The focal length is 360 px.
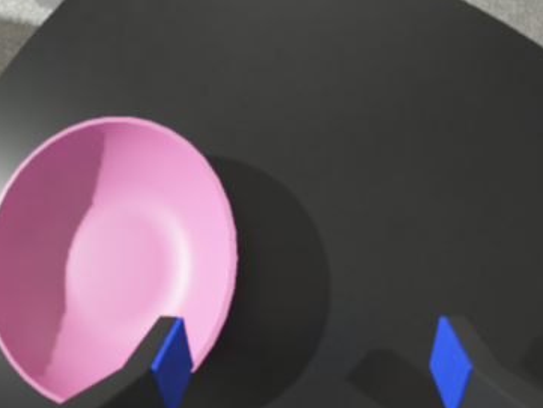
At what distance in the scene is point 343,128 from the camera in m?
0.221

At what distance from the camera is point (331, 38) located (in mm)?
244

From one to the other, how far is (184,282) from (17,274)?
10.5 cm

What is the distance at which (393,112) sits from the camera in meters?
0.225

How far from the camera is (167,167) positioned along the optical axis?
0.194 meters

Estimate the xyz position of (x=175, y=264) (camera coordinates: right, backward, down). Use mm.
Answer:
(-53, -192, 32)

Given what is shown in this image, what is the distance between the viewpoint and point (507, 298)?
7.32 inches

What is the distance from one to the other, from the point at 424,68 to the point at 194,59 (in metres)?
0.165

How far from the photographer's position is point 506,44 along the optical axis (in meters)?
0.250

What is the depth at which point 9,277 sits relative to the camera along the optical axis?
0.565 feet

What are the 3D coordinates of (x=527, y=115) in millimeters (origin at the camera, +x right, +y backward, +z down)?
(196, -227, -73)

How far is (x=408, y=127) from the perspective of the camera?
22.1cm
